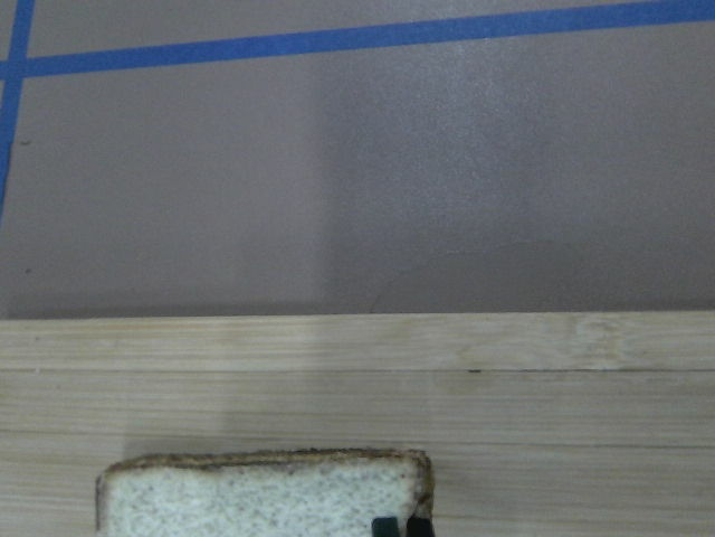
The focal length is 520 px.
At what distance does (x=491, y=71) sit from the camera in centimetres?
21.1

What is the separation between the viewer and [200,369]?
0.619 ft

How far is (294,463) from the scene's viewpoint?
15.1 cm

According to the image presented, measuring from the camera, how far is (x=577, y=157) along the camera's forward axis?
200 mm

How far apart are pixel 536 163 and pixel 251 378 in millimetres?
135

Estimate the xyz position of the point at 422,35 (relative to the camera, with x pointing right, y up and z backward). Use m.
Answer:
(0.027, 0.098, -0.219)

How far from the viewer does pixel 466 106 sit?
0.210 metres

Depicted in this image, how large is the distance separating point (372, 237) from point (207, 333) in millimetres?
73

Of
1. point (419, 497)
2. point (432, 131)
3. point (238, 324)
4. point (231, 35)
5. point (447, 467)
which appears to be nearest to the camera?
point (419, 497)

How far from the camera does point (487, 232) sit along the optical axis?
0.200 m

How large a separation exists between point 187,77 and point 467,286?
15.6 cm

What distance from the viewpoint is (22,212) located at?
23.5 centimetres

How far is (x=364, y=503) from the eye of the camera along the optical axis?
5.80 inches

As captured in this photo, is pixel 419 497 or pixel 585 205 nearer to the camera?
pixel 419 497

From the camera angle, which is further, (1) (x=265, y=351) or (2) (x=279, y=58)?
(2) (x=279, y=58)

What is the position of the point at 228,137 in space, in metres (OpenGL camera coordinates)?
(-0.057, 0.057, -0.225)

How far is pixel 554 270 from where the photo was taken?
19.3 cm

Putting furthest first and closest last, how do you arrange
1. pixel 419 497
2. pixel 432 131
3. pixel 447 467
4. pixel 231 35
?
pixel 231 35
pixel 432 131
pixel 447 467
pixel 419 497

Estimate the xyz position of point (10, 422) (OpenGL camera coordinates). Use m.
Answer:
(-0.135, -0.060, -0.199)

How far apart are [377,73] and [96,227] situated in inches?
5.49

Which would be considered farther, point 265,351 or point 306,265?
point 306,265

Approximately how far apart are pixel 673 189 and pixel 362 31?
140 millimetres

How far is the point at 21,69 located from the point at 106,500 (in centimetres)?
21.0
